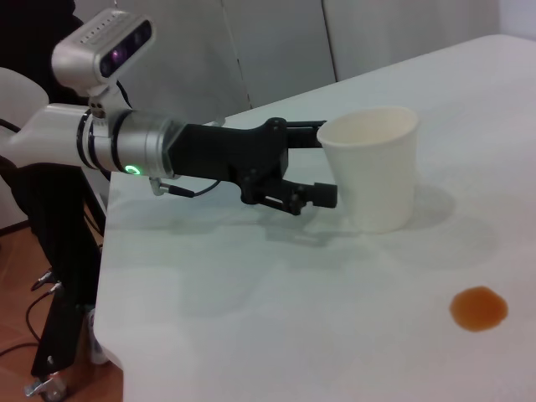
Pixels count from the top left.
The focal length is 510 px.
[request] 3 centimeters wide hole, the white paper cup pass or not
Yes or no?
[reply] No
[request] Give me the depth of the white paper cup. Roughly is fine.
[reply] 36 centimeters
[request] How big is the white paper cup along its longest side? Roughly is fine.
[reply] 10 centimeters
